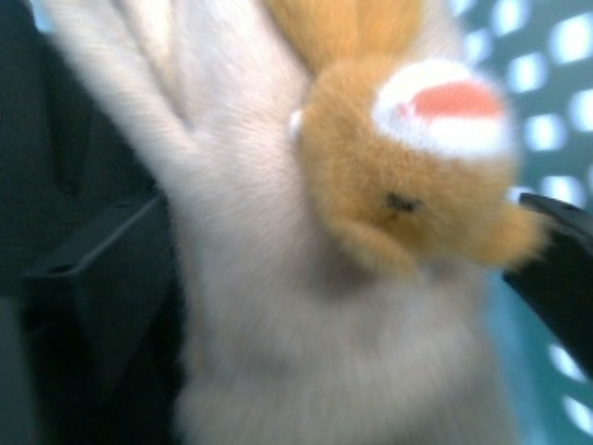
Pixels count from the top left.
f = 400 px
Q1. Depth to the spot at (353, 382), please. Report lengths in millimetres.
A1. ~83 mm

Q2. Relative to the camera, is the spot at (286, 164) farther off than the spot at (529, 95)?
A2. no

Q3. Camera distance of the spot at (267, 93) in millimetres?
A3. ~82 mm

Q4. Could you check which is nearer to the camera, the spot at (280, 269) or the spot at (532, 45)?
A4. the spot at (280, 269)

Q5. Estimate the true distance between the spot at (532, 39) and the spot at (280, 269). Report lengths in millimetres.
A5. ~124 mm

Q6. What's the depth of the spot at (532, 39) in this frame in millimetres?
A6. ~135 mm

